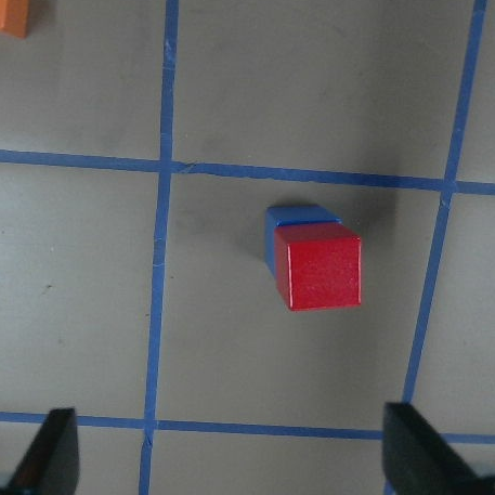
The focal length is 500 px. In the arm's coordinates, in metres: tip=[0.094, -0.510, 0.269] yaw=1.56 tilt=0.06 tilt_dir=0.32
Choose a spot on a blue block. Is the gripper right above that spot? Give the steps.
Blue block: pixel (279, 216)
Going straight down, the gripper lands at: (197, 249)
Error right in the picture ≈ 0.064 m
Error up in the picture ≈ 0.031 m
Picture right, in the arm's axes = (cos(yaw), sin(yaw)) = (cos(1.56), sin(1.56)) = (0.011, 1.000)
Picture up, in the arm's axes = (-sin(yaw), cos(yaw)) = (-1.000, 0.011)
Move = error right × picture right + error up × picture up = 0.064 × (0.011, 1.000) + 0.031 × (-1.000, 0.011) = (-0.030, 0.064) m
New position = tip + move = (0.094, -0.510) + (-0.030, 0.064) = (0.064, -0.446) m
Distance to move = √((-0.030)² + 0.064²) = 0.071 m
Lined up (within 0.02 m)? 0.071 ≥ 0.02, so no
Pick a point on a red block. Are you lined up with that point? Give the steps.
Red block: pixel (318, 256)
Going straight down, the gripper lands at: (197, 249)
Error right in the picture ≈ 0.078 m
Error up in the picture ≈ 0.012 m
Picture right, in the arm's axes = (cos(yaw), sin(yaw)) = (cos(1.56), sin(1.56)) = (0.011, 1.000)
Picture up, in the arm's axes = (-sin(yaw), cos(yaw)) = (-1.000, 0.011)
Move = error right × picture right + error up × picture up = 0.078 × (0.011, 1.000) + 0.012 × (-1.000, 0.011) = (-0.011, 0.078) m
New position = tip + move = (0.094, -0.510) + (-0.011, 0.078) = (0.083, -0.432) m
Distance to move = √((-0.011)² + 0.078²) = 0.079 m
Lined up (within 0.02 m)? 0.079 ≥ 0.02, so no
